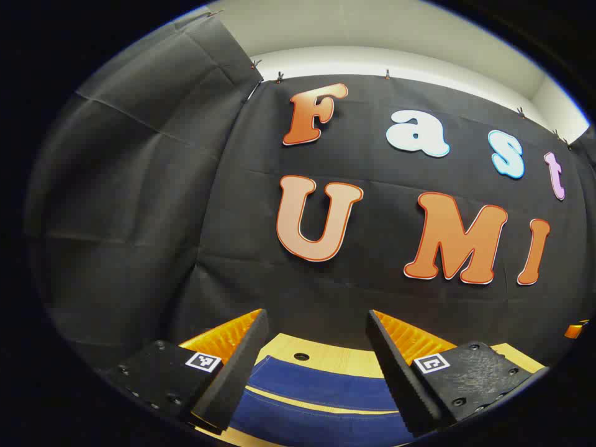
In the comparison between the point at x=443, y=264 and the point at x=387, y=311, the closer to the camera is the point at x=443, y=264.
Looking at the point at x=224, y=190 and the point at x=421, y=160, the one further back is the point at x=224, y=190.
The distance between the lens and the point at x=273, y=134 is 783 mm.
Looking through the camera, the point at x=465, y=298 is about 452 mm away.
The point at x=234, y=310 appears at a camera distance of 781 mm.
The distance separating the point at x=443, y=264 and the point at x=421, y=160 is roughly 400 mm.
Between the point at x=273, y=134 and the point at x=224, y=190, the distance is 347 mm.
